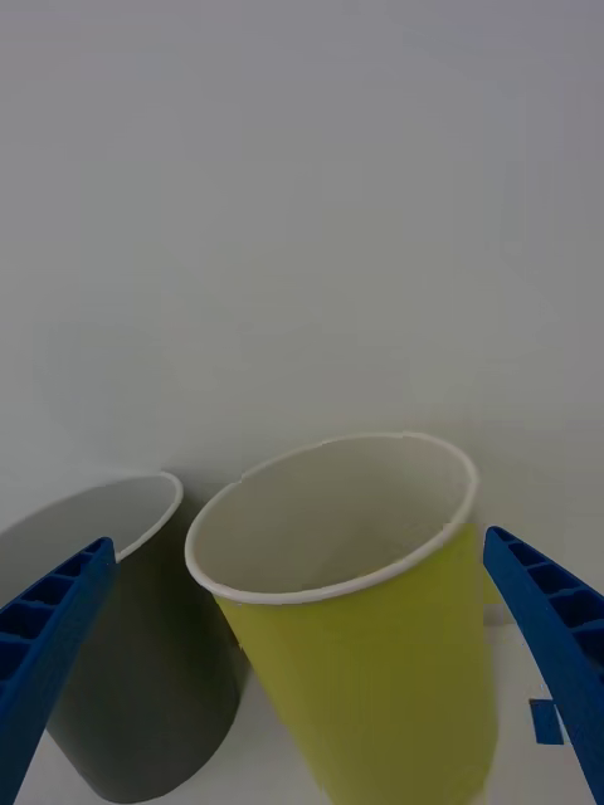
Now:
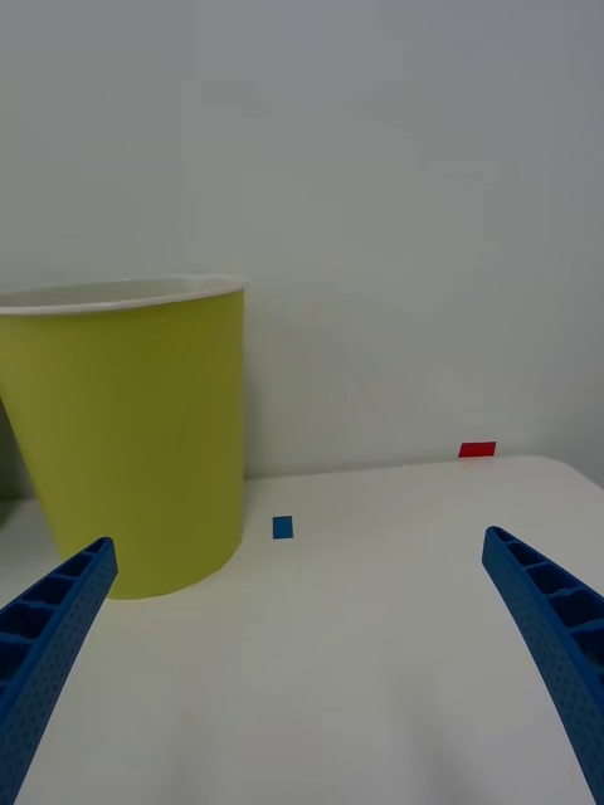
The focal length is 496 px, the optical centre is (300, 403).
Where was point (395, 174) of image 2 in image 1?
out of view
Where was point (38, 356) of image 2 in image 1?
[266, 633]
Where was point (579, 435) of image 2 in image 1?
out of view
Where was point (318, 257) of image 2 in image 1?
[545, 385]
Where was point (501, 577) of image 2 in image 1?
on the gripper
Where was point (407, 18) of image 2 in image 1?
out of view
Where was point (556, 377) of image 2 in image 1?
out of view
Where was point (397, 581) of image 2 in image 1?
out of view
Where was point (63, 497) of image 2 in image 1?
[305, 736]
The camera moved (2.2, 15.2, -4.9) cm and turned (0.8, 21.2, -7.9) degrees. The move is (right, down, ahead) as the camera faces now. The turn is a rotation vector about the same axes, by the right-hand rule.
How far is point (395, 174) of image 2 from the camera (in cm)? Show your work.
Same point in image 1: out of view, so can't triangulate
Depth ≈ 46.5 cm
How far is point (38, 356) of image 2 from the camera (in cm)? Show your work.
Same point in image 1: (266, 633)
Lens distortion: small
Without the rotation = (266, 633) rotated by (-0.8, -21.2, 7.9) degrees = (29, 647)
Shift in y = 647 - 356 = 291 px
Pixels from centre = 647 - 403 = 244 px
Depth = (focal length · move down - pixels from centre · move ahead) / shift = (496 · 15.2 - 244 · (-4.9)) / 291 = (7539.2 - (-1195.6)) / 291 = 8734.8 / 291 = 30.0 cm
